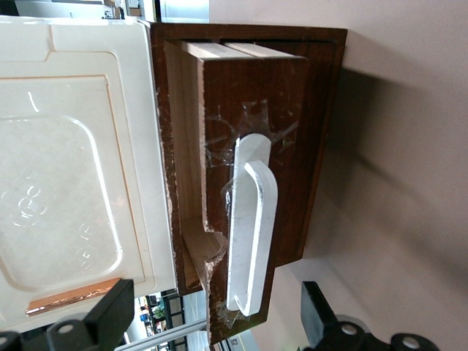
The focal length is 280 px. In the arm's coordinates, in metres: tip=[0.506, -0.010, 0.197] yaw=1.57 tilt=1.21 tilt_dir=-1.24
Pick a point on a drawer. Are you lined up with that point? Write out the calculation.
Drawer: at (252, 118)
Spot straight below the gripper: (452, 197)
Gap right in the picture ≈ -0.070 m
Gap up in the picture ≈ 0.066 m
Picture right, in the arm's axes = (cos(yaw), sin(yaw)) = (cos(1.57), sin(1.57)) = (0.001, 1.000)
Picture up, in the arm's axes = (-sin(yaw), cos(yaw)) = (-1.000, 0.001)
Move = gap right × picture right + gap up × picture up = -0.070 × (0.001, 1.000) + 0.066 × (-1.000, 0.001) = (-0.066, -0.070) m
New position = tip + move = (0.506, -0.010) + (-0.066, -0.070) = (0.440, -0.080) m
Distance to move = √((-0.066)² + (-0.070)²) = 0.096 m
Lined up (within 0.02 m)? 0.096 ≥ 0.02, so no
